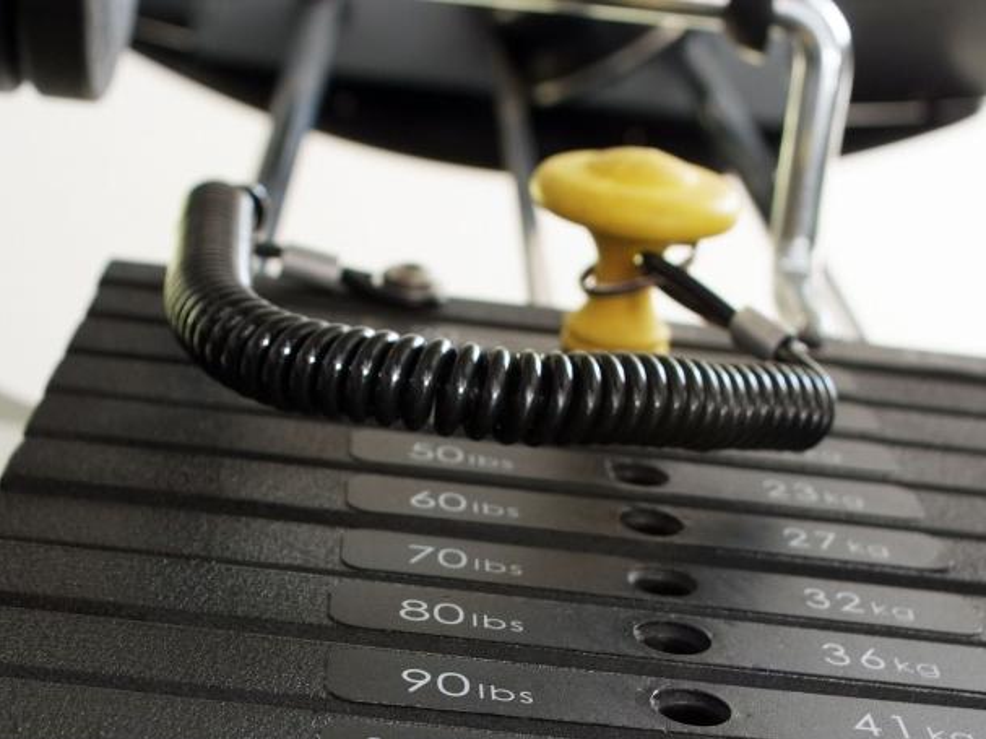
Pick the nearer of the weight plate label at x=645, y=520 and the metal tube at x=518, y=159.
the weight plate label
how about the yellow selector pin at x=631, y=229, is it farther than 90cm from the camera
no
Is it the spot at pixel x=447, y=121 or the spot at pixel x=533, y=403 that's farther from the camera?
the spot at pixel x=447, y=121
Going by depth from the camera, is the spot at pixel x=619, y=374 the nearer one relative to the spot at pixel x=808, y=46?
yes
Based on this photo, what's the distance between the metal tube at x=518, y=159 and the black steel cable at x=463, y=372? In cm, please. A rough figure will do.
33cm
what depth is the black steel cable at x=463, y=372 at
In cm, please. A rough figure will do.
46cm
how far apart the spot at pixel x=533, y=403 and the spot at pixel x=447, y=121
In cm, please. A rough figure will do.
50cm
